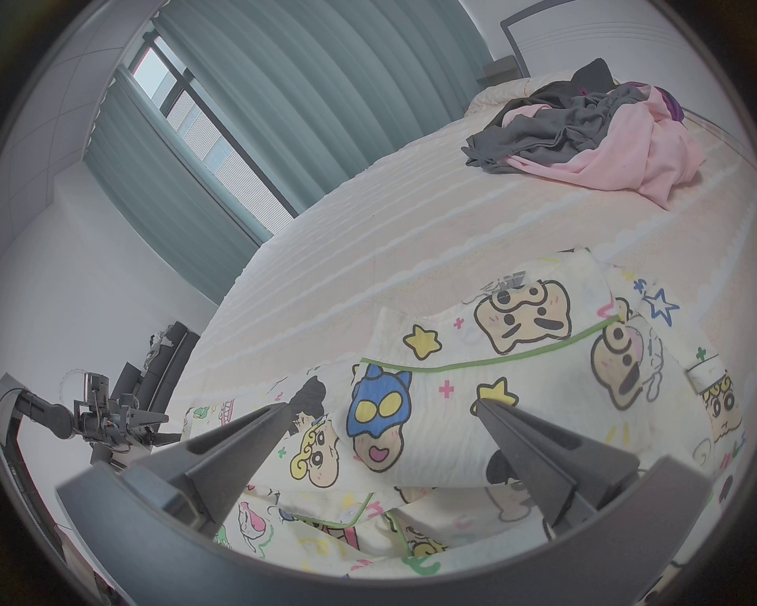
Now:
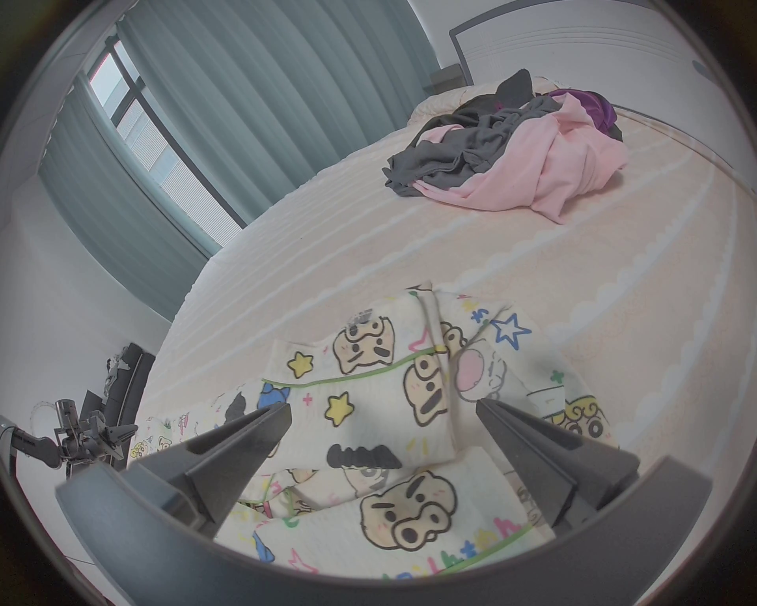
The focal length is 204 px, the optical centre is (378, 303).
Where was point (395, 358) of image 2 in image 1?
[574, 330]
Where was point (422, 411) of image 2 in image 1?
[621, 391]
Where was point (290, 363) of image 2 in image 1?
[407, 340]
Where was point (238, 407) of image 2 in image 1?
[313, 396]
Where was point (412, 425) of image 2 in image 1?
[609, 411]
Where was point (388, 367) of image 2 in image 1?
[564, 342]
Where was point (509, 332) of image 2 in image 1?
[661, 307]
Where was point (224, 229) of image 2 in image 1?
[277, 219]
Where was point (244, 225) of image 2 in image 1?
[297, 214]
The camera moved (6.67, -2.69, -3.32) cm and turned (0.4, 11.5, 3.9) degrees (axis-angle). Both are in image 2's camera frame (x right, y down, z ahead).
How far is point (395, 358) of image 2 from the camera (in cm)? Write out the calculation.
In image 1: (574, 330)
Lens distortion: too large to triangulate
Depth ≈ 12.3 cm
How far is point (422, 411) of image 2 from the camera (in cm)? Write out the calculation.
In image 1: (621, 391)
Lens distortion: too large to triangulate
Depth ≈ 10.0 cm
